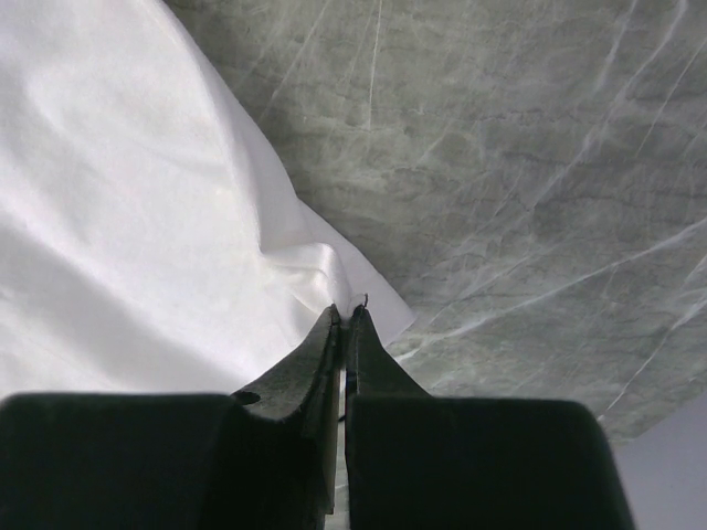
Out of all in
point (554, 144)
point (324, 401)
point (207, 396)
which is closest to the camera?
point (207, 396)

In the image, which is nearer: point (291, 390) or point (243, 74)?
point (291, 390)

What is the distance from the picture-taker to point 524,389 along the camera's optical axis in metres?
0.25

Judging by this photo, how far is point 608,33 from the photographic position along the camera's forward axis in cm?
13.0

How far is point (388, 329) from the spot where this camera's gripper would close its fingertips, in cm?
5.8

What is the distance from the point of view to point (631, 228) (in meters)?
0.18

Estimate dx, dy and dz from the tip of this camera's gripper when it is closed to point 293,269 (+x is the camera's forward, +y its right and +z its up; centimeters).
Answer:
(3.2, -2.3, 1.6)

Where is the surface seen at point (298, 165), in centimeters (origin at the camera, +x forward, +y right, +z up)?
(15.7, -2.3, 3.5)

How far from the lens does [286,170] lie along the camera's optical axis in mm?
159

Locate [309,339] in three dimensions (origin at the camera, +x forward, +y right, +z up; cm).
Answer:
(11.2, -1.3, -2.0)

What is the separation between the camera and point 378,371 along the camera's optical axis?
0.09 meters

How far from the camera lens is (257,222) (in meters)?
0.17

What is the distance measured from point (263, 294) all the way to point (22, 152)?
10.2cm

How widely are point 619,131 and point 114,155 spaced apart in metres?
0.18

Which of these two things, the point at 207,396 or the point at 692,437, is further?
the point at 692,437

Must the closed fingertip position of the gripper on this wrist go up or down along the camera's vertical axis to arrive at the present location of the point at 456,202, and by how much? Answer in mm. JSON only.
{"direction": "up", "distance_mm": 42}

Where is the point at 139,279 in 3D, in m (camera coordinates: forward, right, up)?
(0.192, -0.099, -0.008)

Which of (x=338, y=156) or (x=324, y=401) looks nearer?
(x=324, y=401)

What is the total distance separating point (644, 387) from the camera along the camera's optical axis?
24.7 centimetres

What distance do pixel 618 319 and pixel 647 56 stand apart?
125 millimetres

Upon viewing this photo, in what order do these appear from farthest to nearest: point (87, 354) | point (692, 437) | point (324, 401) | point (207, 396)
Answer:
point (692, 437), point (87, 354), point (324, 401), point (207, 396)

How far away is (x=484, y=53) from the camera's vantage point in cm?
13.4

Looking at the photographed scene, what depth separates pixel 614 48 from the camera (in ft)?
0.43

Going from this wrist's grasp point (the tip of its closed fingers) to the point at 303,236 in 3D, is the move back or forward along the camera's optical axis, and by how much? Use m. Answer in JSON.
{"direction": "forward", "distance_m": 0.023}

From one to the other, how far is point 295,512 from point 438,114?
0.410 ft

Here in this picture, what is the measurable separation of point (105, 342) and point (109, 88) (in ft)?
0.43

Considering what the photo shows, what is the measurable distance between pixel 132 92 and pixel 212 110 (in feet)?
0.09
